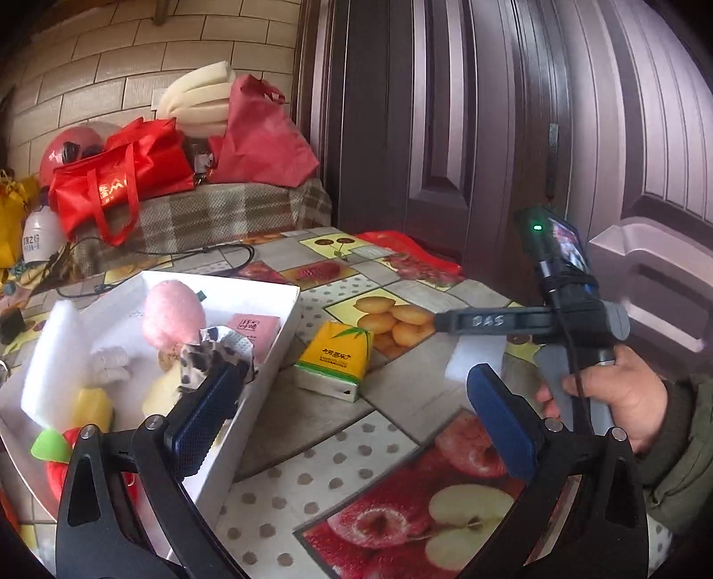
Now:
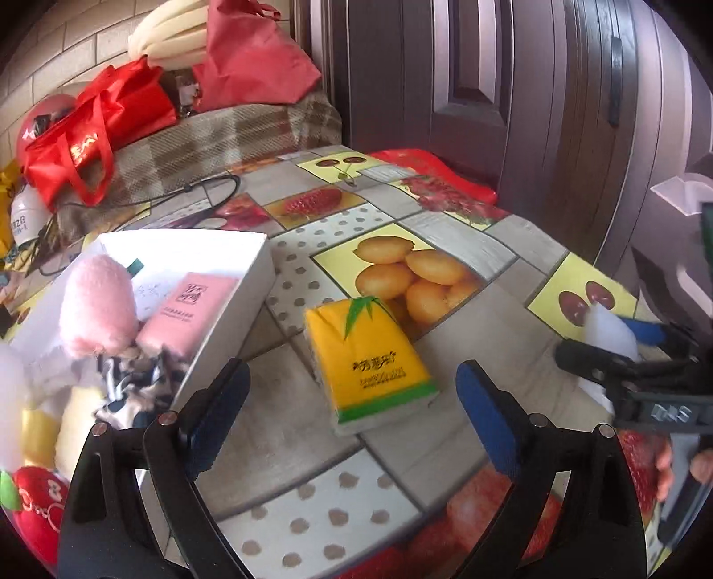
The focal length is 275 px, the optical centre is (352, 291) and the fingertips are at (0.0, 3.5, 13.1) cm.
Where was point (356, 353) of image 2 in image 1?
[361, 353]
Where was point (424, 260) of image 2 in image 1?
[403, 311]
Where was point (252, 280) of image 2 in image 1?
[292, 318]
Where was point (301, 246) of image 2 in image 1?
[314, 302]
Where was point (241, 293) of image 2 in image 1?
[289, 322]
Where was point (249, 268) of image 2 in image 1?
[292, 309]
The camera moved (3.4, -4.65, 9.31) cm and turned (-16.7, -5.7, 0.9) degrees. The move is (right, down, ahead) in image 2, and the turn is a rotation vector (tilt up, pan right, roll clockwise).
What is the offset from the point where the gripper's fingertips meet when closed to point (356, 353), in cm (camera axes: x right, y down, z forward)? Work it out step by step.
Match in image 1: (361, 353)
Lens distortion: small
Without the rotation = (361, 353) rotated by (16.7, 5.7, -0.9) degrees = (389, 272)
Shift in y = 272 - 353 = -81 px
Pixels from centre = 272 - 291 = -19 px
Depth = (focal length · move down - pixels from centre · move ahead) / shift = (275 · (-4.65) - (-19) · 9.31) / (-81) = (-1278.75 - (-176.89)) / (-81) = -1101.86 / (-81) = 13.6 cm
Right of the camera = (x - centre x) · depth / focal length = (356 - 352) · 13.6 / 275 = 0.2 cm
Down from the camera = (y - centre y) · depth / focal length = (353 - 291) · 13.6 / 275 = 3.1 cm
From the fingertips = (right, down, depth) - fingertips = (0.2, 3.1, 13.6) - (0.0, 3.5, 13.1) = (0.2, -0.4, 0.5) cm
Is that point where the fingertips would close? maybe
